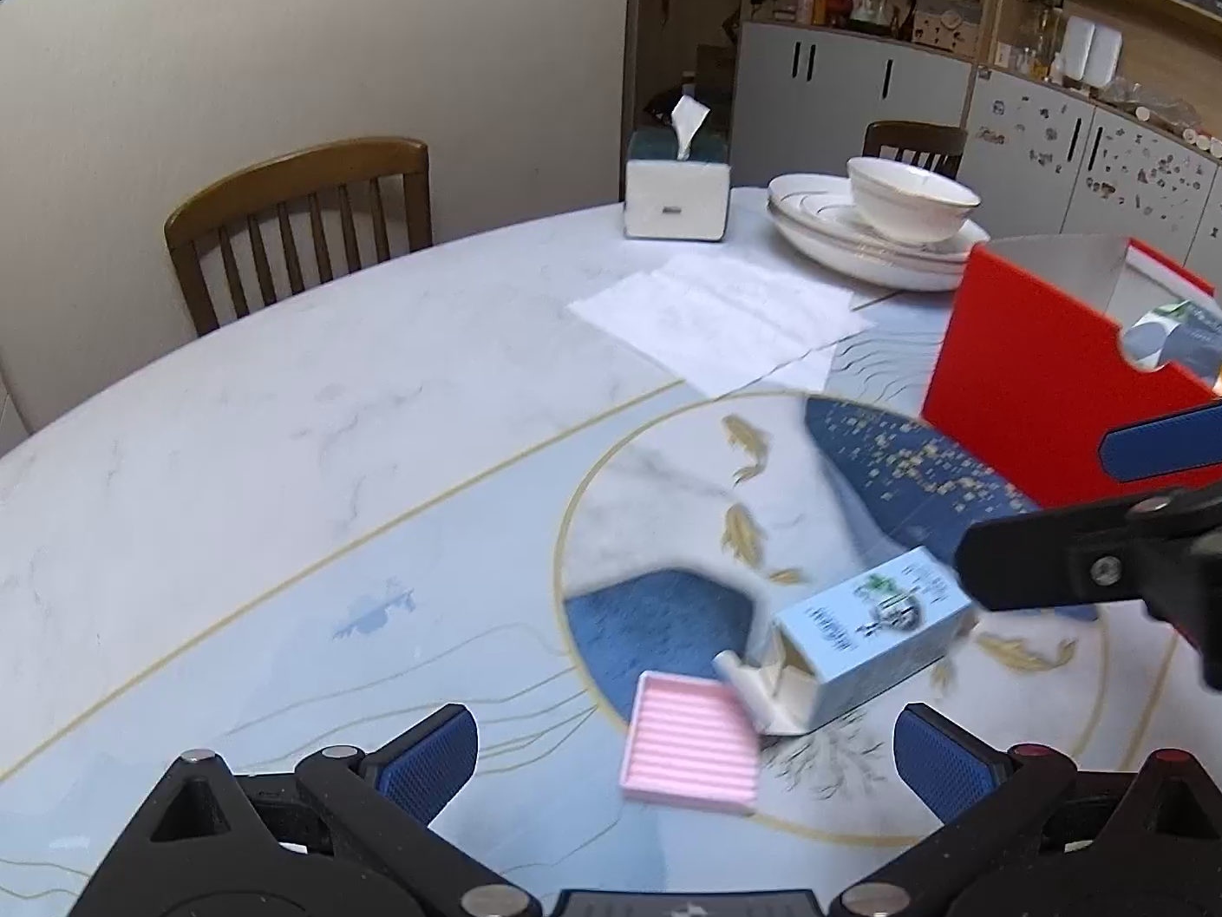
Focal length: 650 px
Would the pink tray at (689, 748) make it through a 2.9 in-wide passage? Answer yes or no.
Yes
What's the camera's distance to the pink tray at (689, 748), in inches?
7.8 in
